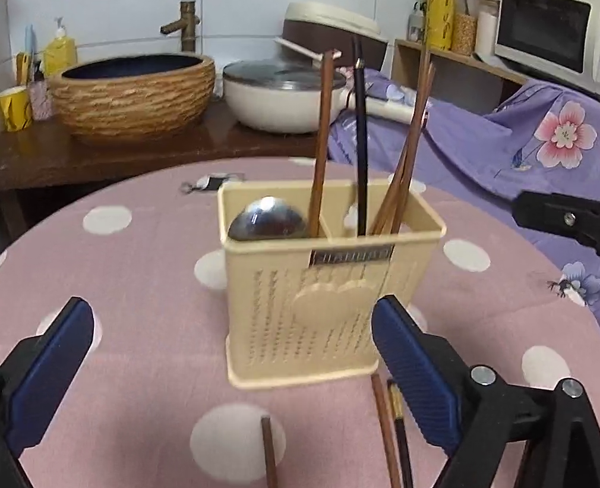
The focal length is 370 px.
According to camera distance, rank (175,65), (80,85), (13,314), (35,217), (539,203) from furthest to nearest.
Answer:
(175,65) → (35,217) → (80,85) → (13,314) → (539,203)

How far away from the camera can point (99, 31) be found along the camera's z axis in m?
0.79

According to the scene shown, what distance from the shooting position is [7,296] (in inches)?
12.12

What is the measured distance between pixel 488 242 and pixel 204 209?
0.42m

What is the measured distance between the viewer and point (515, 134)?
0.76 meters

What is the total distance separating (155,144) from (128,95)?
0.395 feet

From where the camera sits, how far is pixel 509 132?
77.1cm

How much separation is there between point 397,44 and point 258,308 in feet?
4.11

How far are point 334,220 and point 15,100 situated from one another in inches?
34.81

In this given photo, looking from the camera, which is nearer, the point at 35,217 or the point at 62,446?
the point at 62,446

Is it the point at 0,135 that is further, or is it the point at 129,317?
the point at 0,135

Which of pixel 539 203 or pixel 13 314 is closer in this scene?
pixel 539 203

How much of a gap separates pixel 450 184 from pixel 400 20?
0.76 metres

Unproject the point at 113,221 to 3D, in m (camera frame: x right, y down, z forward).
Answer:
(-0.252, -0.027, 0.451)

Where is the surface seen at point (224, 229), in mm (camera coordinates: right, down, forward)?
(-42, -8, 201)

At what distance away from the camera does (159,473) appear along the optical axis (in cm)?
21.4

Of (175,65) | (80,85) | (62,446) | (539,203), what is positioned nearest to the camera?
(539,203)

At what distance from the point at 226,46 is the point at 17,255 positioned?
87.8 cm

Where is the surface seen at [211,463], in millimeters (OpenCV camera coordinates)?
(-56, 164, 230)

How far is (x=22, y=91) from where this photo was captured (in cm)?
66.3

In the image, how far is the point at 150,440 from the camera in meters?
0.23

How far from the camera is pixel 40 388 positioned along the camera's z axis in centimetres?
6.6

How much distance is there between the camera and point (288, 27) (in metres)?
0.87
